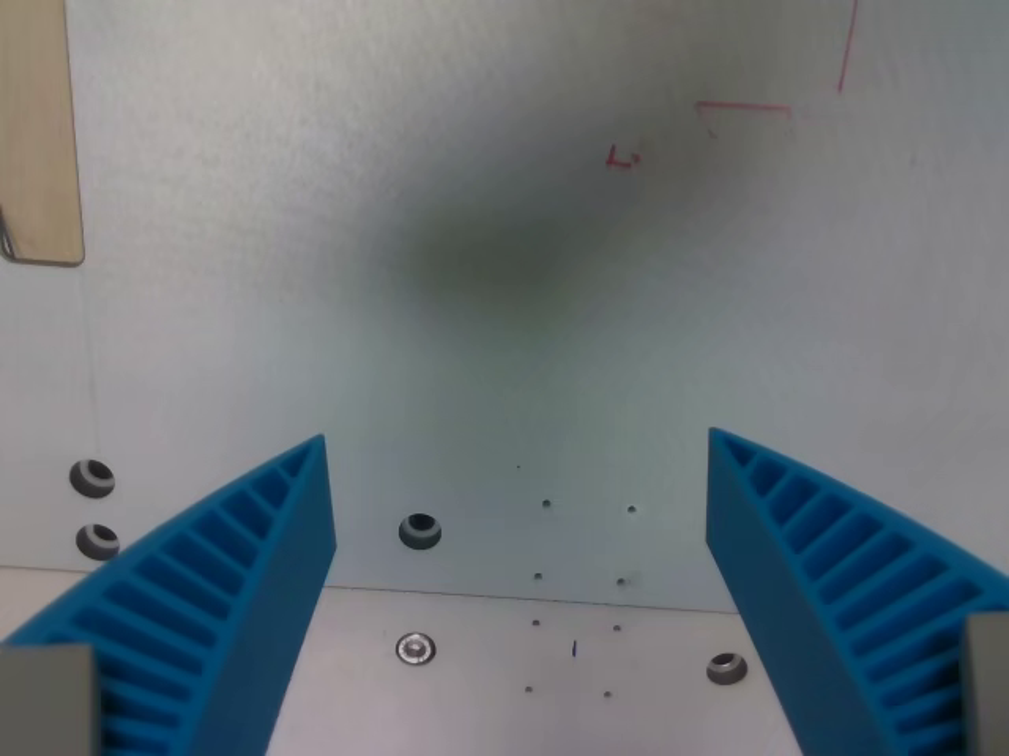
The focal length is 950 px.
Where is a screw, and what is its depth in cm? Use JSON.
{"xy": [417, 648], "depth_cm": 43.8}
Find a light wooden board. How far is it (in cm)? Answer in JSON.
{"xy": [40, 133], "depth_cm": 33.9}
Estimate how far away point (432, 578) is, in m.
0.42
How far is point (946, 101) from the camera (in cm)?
34.1
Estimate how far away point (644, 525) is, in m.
0.41
